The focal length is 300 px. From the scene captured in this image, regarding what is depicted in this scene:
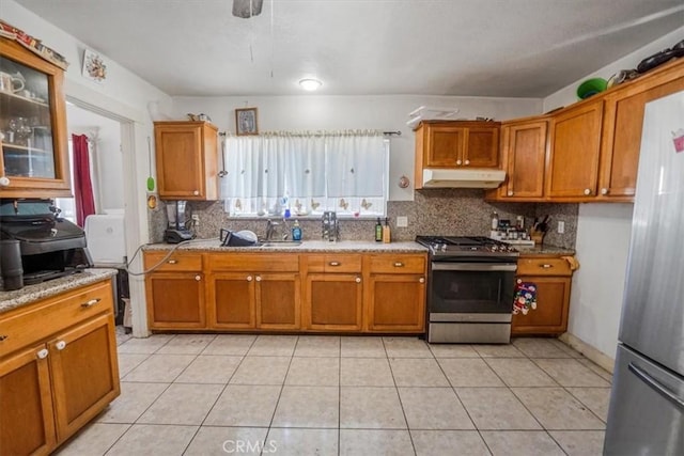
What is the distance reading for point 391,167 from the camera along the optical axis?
3.32 meters

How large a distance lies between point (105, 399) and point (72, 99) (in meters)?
2.07

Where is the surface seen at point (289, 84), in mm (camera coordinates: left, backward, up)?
(526, -2953, 1423)

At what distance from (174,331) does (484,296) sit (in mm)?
3044

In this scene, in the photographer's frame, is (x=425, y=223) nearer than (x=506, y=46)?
No

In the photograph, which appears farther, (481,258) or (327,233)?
(327,233)

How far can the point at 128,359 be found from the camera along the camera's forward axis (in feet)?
8.25

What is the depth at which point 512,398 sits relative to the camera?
2.04m

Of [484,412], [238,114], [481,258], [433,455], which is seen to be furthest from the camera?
[238,114]

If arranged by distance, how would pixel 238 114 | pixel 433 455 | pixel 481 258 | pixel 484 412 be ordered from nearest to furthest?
pixel 433 455 → pixel 484 412 → pixel 481 258 → pixel 238 114

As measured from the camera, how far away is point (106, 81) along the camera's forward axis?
2432mm

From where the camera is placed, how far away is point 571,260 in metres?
2.74

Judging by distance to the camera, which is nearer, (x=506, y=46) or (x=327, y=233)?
(x=506, y=46)

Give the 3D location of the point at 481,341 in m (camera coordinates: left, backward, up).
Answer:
(-1.30, -2.77, -1.06)

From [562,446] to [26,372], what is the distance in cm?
275

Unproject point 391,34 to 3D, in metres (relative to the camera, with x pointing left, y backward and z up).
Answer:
(-0.34, -2.06, 1.34)

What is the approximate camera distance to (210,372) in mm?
2332

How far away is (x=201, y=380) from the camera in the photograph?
2.22 meters

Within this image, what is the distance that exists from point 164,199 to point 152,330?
1333 mm

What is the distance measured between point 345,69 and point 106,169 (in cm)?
352

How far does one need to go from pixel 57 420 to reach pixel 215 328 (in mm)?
1415

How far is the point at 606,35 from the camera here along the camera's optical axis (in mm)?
2064

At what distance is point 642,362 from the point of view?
1.23 metres
